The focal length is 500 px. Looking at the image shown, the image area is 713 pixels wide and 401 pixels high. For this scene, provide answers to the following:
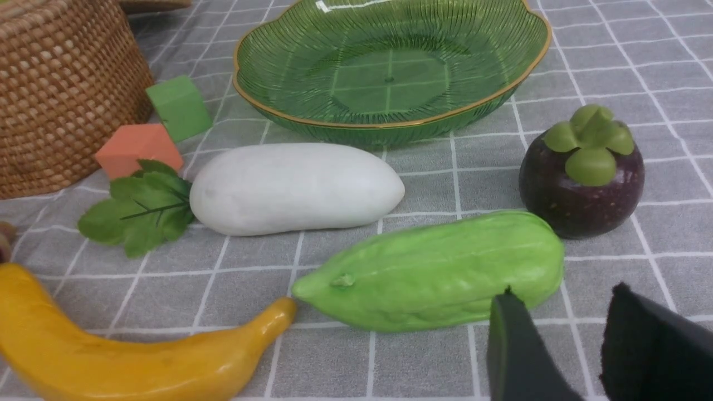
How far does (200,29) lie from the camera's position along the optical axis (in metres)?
0.569

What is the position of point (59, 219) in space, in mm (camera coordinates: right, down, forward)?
(-217, 6, 358)

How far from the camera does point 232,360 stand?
226mm

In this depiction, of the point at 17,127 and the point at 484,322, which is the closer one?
the point at 484,322

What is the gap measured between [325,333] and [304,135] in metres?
0.179

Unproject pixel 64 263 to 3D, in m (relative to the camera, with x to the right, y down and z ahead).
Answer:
(-0.193, 0.034, 0.325)

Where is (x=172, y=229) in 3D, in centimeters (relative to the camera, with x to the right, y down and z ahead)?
(-12.2, 1.2, 31.9)

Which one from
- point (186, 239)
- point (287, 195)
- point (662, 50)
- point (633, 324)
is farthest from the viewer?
point (662, 50)

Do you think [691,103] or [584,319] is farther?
[691,103]

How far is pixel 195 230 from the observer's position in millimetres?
331

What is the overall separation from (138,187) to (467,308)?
208mm

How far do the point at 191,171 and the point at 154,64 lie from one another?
0.668ft

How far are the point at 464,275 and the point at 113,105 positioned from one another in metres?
0.309

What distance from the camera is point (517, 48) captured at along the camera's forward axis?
15.96 inches

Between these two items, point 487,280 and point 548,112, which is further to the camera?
point 548,112

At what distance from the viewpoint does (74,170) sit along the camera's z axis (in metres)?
0.382

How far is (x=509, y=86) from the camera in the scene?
0.328 m

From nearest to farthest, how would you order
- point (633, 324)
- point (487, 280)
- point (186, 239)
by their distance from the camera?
point (633, 324)
point (487, 280)
point (186, 239)

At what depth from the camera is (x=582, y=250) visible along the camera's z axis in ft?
0.909

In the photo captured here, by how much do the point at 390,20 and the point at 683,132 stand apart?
0.267m

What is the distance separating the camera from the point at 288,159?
291 mm

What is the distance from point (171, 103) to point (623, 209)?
1.052 feet

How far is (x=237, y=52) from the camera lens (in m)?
0.402
